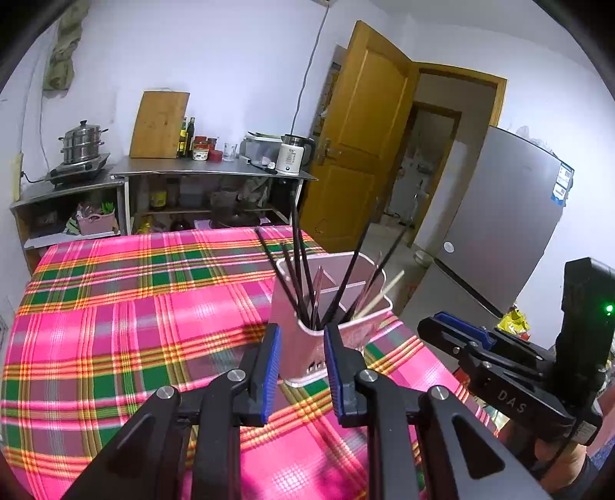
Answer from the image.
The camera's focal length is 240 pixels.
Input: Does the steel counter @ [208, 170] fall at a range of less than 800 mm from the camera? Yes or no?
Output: No
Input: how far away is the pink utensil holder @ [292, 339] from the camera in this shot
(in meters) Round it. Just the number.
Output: 0.26
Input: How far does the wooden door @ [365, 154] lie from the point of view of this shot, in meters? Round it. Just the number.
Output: 1.63
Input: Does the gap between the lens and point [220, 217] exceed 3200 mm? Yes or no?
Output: No
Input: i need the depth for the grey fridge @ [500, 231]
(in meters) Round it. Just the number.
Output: 0.78
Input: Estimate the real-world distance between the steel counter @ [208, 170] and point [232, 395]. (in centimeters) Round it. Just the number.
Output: 122
